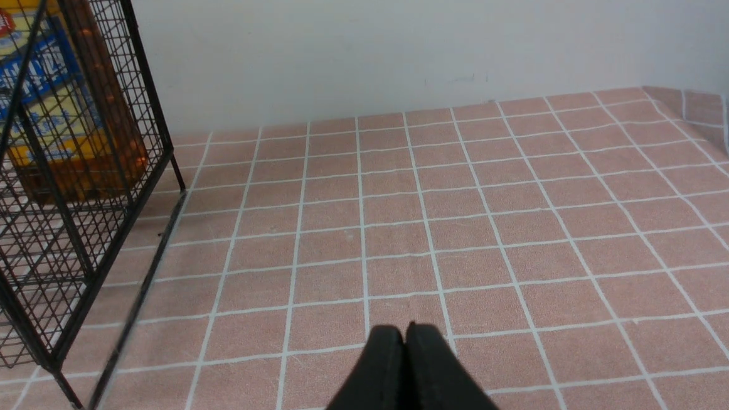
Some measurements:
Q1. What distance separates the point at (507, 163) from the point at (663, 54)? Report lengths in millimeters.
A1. Estimated: 234 millimeters.

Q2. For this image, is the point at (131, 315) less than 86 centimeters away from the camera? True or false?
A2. true

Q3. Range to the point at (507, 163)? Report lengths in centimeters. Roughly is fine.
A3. Estimated at 49 centimeters.

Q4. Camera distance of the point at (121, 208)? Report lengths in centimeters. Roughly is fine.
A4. The depth is 41 centimeters.

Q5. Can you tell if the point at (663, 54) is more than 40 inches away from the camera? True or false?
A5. false

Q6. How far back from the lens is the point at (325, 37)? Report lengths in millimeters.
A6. Somewhere near 554 millimeters.

